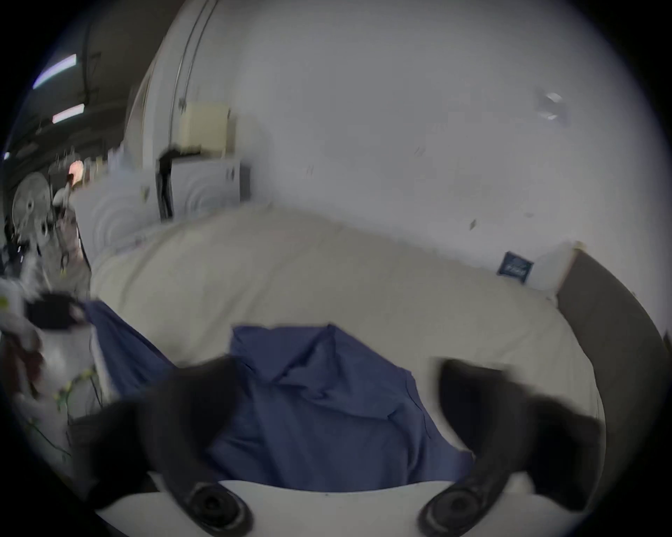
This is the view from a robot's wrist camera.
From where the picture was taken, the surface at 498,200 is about 700 mm away.
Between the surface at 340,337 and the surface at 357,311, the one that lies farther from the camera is the surface at 357,311.
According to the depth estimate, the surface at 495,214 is 732 mm from the camera.
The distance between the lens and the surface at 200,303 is 387 mm.
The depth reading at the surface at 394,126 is 812 mm.
